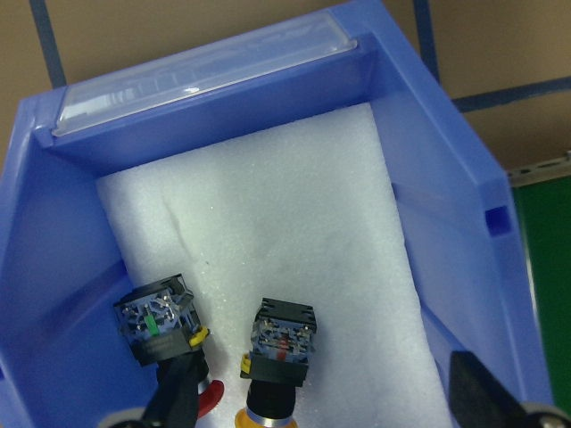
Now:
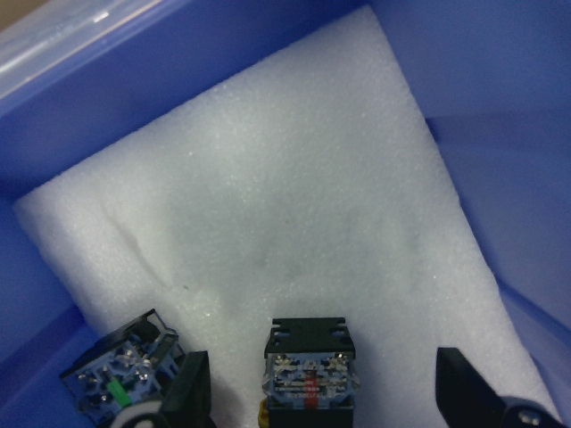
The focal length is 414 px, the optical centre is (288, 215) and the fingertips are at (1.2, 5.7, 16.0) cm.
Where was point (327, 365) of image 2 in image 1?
[296, 332]
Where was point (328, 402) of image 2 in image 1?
[293, 358]
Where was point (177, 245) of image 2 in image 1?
[207, 232]
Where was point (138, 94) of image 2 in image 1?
[210, 128]
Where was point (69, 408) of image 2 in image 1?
[113, 329]
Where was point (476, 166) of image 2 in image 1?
[416, 222]
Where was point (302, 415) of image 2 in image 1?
[273, 363]
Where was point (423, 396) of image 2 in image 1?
[356, 375]
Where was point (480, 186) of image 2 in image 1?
[417, 235]
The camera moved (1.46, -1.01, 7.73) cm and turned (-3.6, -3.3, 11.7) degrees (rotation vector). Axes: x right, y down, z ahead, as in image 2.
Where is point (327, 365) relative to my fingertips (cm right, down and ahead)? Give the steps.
Same point in image 1: (296, 332)
Lens distortion: small
Without the rotation = (296, 332) rotated by (3.6, 3.3, -11.7) degrees = (340, 299)
Disparity in y = 299 − 365 = -66 px
Pixels from centre = 299 − 215 = 84 px
Depth = (focal length × move down − pixels from centre × move ahead) / disparity = (414 × (-1.01) − 84 × 7.73) / (-66) = (-418.14 − 649.32) / (-66) = -1067.46 / (-66) = 16.2 cm
Right of the camera = (x − centre x) × depth / focal length = (327 − 288) × 16.2 / 414 = 1.5 cm
Down from the camera = (y − centre y) × depth / focal length = (365 − 215) × 16.2 / 414 = 5.9 cm
Offset = (right, down, depth) − fingertips = (1.5, 5.9, 16.2) − (1.2, 5.7, 16.0) = (0.3, 0.2, 0.2) cm
If I closed now, would that point be between the fingertips? yes
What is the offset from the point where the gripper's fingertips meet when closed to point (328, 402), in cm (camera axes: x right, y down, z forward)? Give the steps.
Same point in image 1: (293, 358)
Lens distortion: small
Without the rotation = (293, 358) rotated by (3.6, 3.3, -11.7) degrees = (342, 324)
Disparity in y = 324 − 402 = -78 px
Pixels from centre = 324 − 215 = 109 px
Depth = (focal length × move down − pixels from centre × move ahead) / disparity = (414 × (-1.01) − 109 × 7.73) / (-78) = (-418.14 − 842.57) / (-78) = -1260.71 / (-78) = 16.2 cm
Right of the camera = (x − centre x) × depth / focal length = (328 − 288) × 16.2 / 414 = 1.6 cm
Down from the camera = (y − centre y) × depth / focal length = (402 − 215) × 16.2 / 414 = 7.3 cm
Offset = (right, down, depth) − fingertips = (1.6, 7.3, 16.2) − (1.2, 5.7, 16.0) = (0.4, 1.6, 0.2) cm
If I closed now, would that point be between the fingertips? maybe
